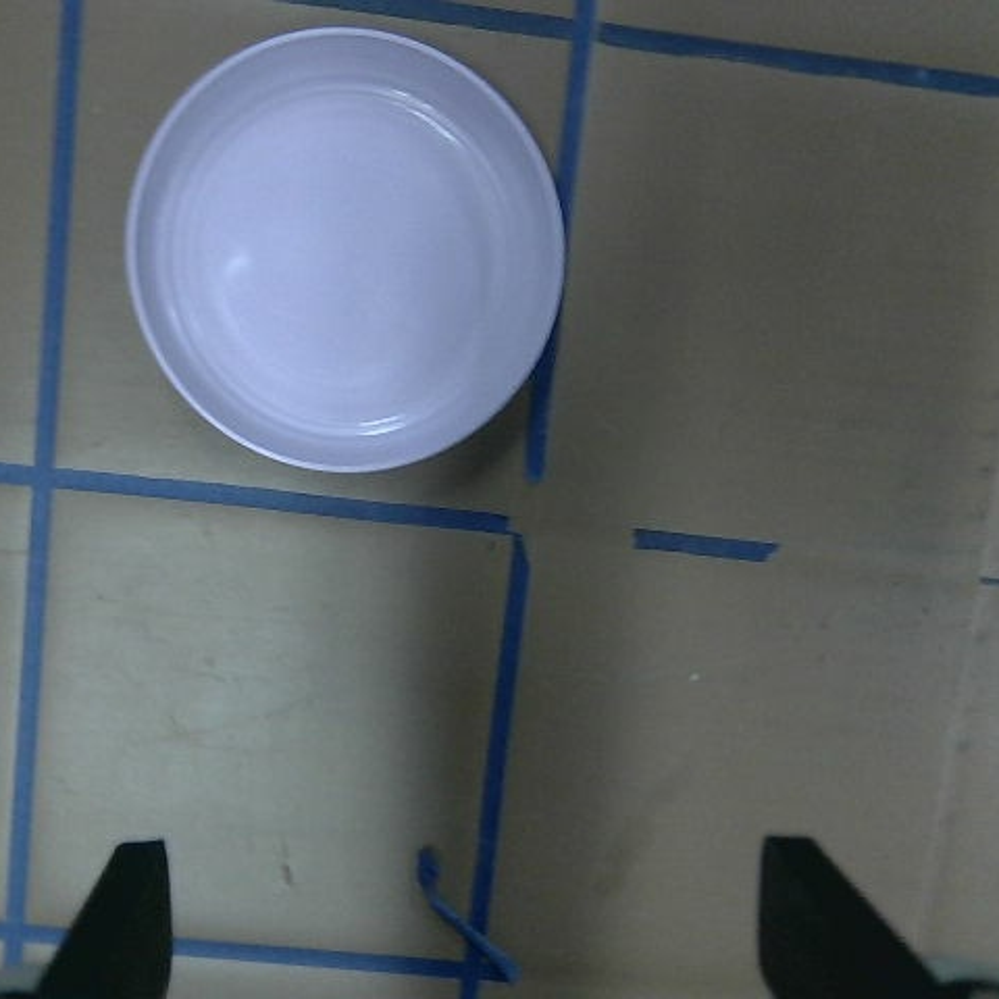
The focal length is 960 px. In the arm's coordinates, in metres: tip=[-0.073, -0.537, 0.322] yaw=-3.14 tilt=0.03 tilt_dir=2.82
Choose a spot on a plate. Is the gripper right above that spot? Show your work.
Plate: pixel (344, 234)
Spot straight below the gripper: (404, 542)
Offset right in the image: about -0.029 m
Offset up in the image: about 0.151 m
Image right, in the arm's axes = (cos(yaw), sin(yaw)) = (cos(-3.14), sin(-3.14)) = (-1.000, -0.002)
Image up, in the arm's axes = (-sin(yaw), cos(yaw)) = (0.002, -1.000)
Move = offset right * image right + offset up * image up = -0.029 * (-1.000, -0.002) + 0.151 * (0.002, -1.000) = (0.029, -0.151) m
New position = tip + move = (-0.073, -0.537) + (0.029, -0.151) = (-0.044, -0.688) m
Length of the move = sqrt(0.029^2 + (-0.151)^2) = 0.154 m
Lined up (within 0.02 m)? 0.154 >= 0.02, so no
